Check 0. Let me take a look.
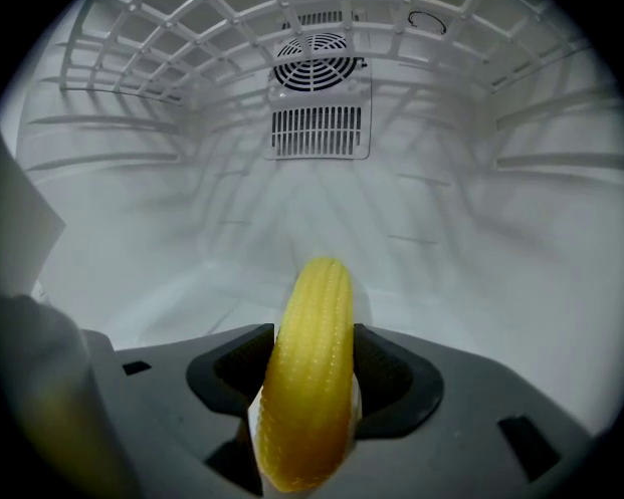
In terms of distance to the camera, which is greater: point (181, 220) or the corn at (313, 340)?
point (181, 220)

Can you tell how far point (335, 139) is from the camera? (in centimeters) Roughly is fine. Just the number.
12

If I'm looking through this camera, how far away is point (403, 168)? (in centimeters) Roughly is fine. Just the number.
11

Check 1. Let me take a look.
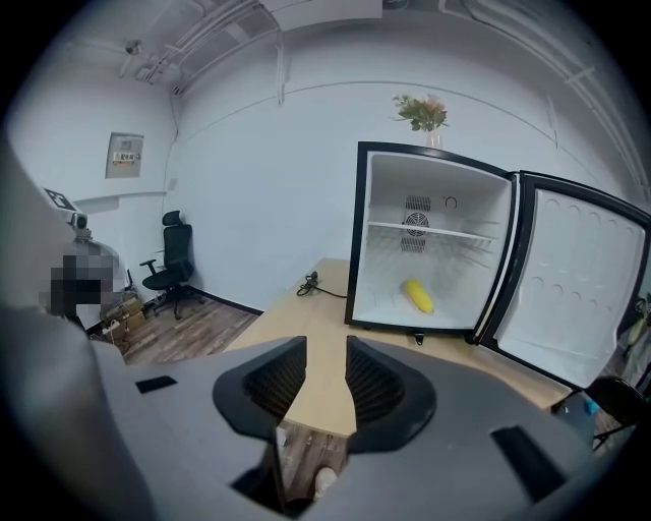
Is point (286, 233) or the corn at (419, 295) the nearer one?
corn at (419, 295)

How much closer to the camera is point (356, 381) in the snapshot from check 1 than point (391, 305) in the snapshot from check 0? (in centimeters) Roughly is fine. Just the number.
7

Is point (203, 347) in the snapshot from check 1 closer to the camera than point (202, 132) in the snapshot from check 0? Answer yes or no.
no

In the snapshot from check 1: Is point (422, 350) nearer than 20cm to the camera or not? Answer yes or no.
no

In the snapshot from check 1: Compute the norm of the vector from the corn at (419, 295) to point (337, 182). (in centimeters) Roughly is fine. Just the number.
91

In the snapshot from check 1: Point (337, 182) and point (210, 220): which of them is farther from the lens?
point (210, 220)

